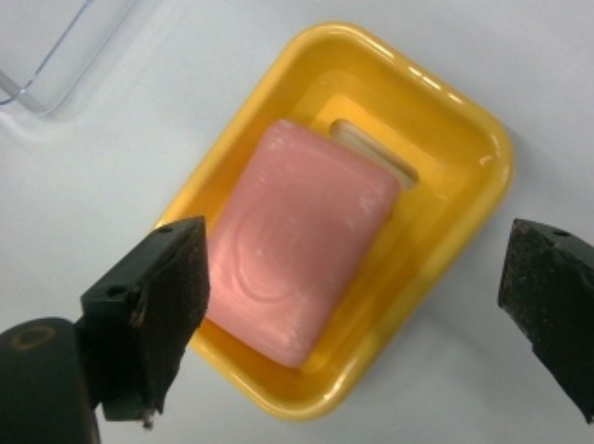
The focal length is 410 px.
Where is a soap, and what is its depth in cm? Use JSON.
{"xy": [297, 253], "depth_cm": 13.7}
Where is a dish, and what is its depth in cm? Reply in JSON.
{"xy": [456, 184], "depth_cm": 15.6}
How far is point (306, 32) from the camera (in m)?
0.146
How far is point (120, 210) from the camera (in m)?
0.193
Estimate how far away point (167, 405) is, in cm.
18.6
